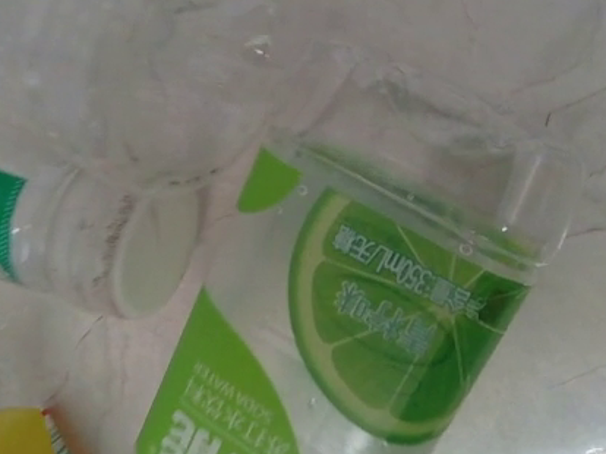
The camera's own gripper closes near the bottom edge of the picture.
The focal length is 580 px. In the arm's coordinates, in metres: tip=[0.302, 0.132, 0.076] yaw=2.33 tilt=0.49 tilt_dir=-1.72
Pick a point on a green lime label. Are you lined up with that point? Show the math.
Green lime label: at (347, 377)
Where the gripper would land: (349, 413)
Gap right in the picture ≈ 0.000 m
Gap up in the picture ≈ 0.007 m
Picture right, in the arm's axes = (cos(yaw), sin(yaw)) = (cos(2.33), sin(2.33)) = (-0.688, 0.725)
Picture up, in the arm's axes = (-sin(yaw), cos(yaw)) = (-0.725, -0.688)
Move = gap right * picture right + gap up * picture up = 0.000 * (-0.688, 0.725) + 0.007 * (-0.725, -0.688) = (-0.005, -0.005) m
Goal = tip + move = (0.302, 0.132) + (-0.005, -0.005) = (0.297, 0.127) m
Distance to move = sqrt((-0.005)^2 + (-0.005)^2) = 0.007 m
Lined up (within 0.02 m)? 0.007 < 0.02, so yes
